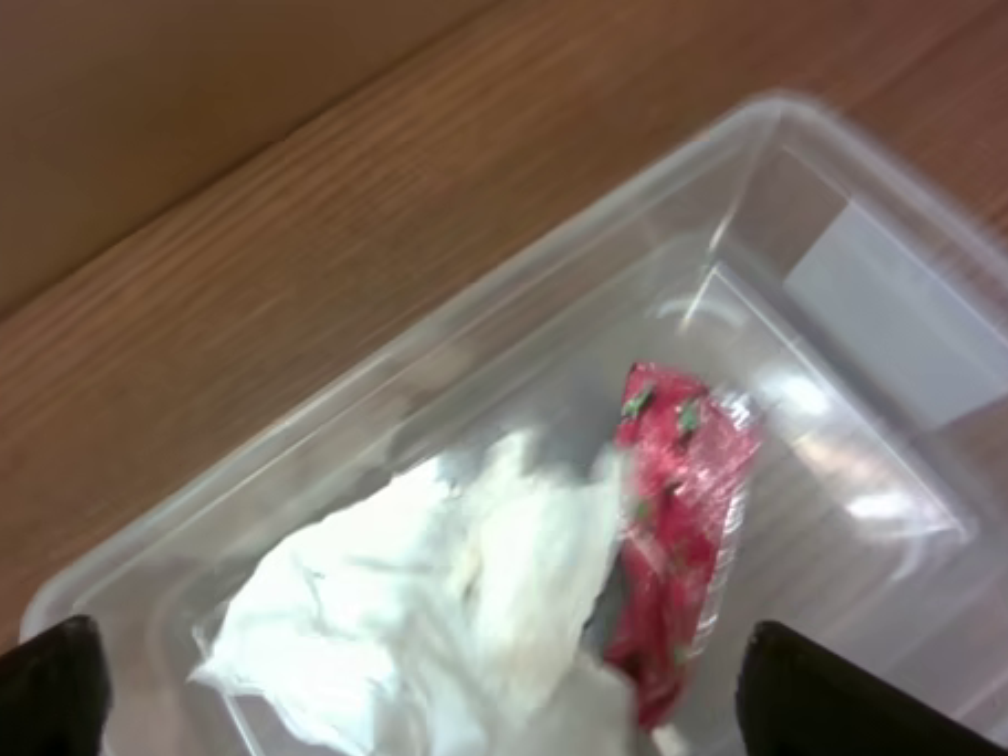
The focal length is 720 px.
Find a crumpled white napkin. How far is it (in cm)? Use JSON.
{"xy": [449, 597], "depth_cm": 29.1}
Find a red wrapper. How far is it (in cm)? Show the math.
Location: (679, 520)
Edges: (634, 680), (698, 382)
Apparent size = sqrt((698 - 634)^2 + (680 - 382)^2) = 305 px
Real size: about 12.3 cm
Distance from the camera = focal length * real size / apparent size = 720 * 12.3 / 305 = 29.0 cm
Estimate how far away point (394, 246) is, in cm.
36.7
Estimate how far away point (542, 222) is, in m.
0.360
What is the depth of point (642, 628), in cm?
28.7
